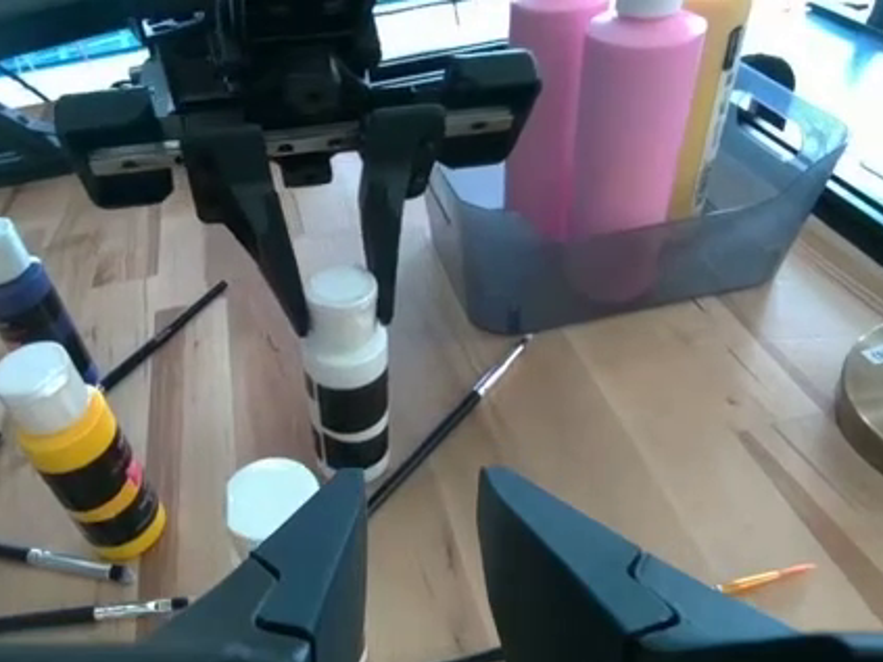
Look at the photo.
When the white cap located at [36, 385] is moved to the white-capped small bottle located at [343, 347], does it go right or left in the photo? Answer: right
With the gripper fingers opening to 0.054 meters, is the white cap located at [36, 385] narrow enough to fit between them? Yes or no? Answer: Yes
